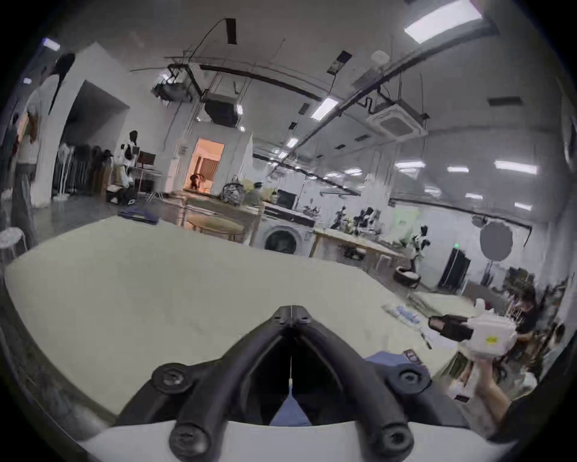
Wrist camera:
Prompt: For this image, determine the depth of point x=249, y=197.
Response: 6.12 m

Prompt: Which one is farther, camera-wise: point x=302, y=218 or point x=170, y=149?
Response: point x=170, y=149

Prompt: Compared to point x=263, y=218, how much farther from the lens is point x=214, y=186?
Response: 4.27 m

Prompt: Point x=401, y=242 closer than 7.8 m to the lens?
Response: yes

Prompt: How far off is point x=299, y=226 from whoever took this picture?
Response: 1.82 m

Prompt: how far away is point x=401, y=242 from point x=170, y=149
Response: 7.70 m

